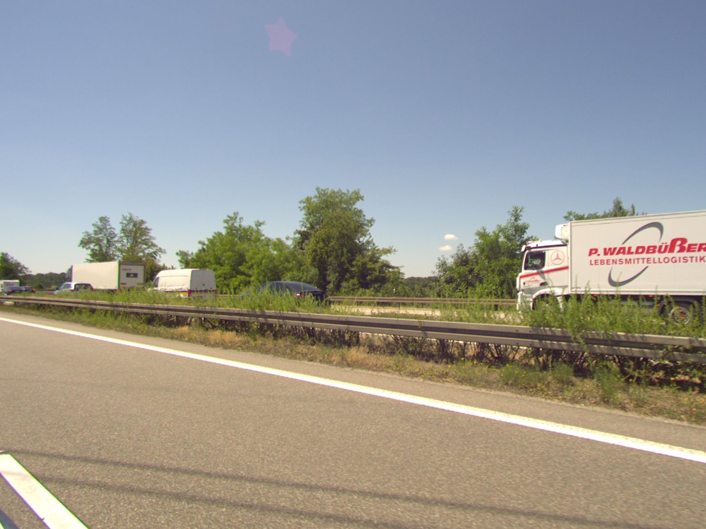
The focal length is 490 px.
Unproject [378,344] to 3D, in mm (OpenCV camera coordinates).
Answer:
(532, 1600, 10169)

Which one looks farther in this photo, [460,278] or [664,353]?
[460,278]

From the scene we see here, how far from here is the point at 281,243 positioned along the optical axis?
5070 centimetres

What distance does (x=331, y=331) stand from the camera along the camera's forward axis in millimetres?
10711

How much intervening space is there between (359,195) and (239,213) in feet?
48.9

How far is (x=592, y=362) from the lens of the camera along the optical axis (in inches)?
280

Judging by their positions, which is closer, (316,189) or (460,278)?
(460,278)

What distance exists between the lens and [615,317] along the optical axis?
653 centimetres

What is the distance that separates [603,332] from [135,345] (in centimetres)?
1015

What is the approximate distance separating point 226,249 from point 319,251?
16311 millimetres

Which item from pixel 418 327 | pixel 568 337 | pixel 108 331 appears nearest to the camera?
pixel 568 337

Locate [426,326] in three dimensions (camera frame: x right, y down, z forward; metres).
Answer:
(1.31, 1.06, 8.65)

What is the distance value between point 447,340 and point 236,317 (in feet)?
20.5

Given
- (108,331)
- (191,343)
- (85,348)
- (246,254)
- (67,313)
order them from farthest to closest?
(246,254) → (67,313) → (108,331) → (191,343) → (85,348)

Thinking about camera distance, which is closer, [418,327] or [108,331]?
[418,327]

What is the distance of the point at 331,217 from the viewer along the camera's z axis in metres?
44.5

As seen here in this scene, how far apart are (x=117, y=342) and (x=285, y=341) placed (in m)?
4.38

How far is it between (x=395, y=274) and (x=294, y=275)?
10.6m

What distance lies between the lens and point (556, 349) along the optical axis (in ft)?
23.3

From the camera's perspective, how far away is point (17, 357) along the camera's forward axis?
1006cm

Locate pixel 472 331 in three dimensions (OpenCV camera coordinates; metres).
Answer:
(1.98, 1.08, 8.06)

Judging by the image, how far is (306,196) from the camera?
175 feet

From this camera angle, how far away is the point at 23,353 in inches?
431
